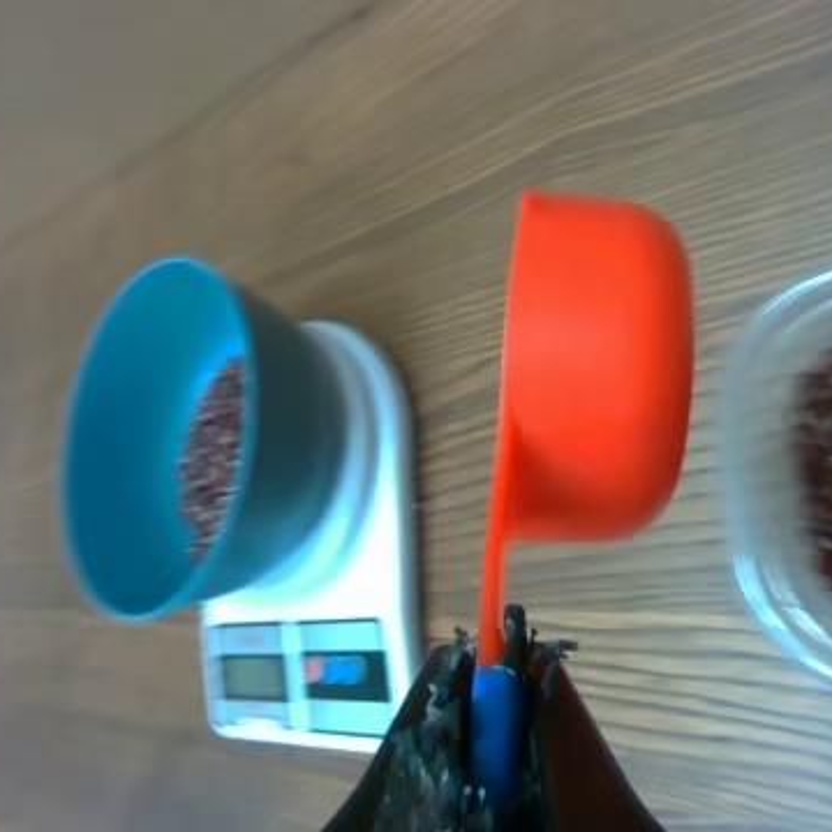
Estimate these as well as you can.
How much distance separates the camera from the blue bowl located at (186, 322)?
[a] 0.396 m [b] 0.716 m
a

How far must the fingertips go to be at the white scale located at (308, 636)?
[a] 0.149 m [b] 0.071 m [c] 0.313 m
c

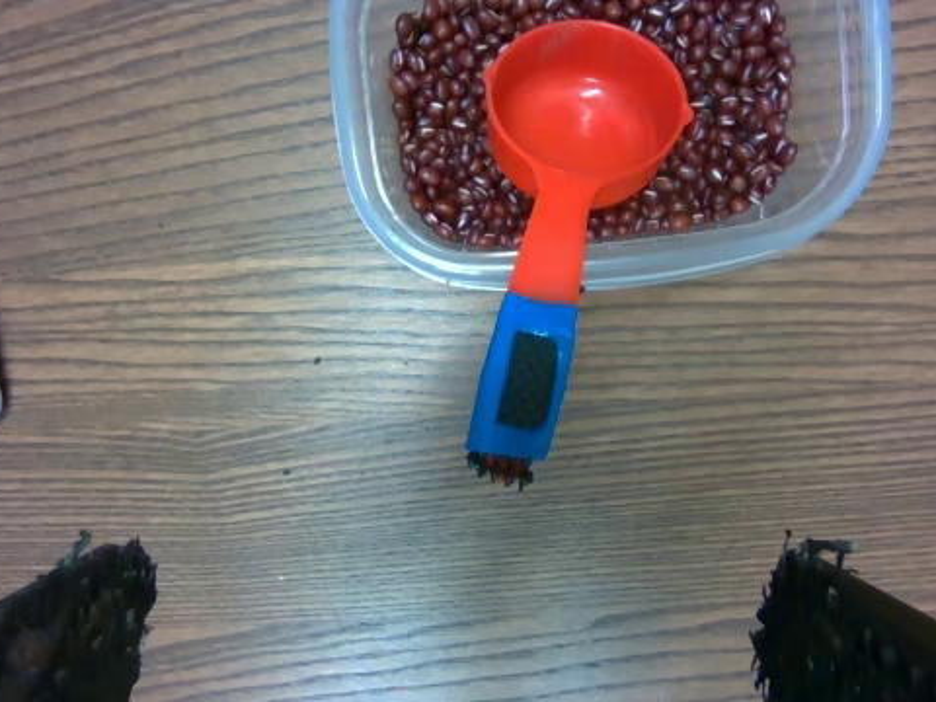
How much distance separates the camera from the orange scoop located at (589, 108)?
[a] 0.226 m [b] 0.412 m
a

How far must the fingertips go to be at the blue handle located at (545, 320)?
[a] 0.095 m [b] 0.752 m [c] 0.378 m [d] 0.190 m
a

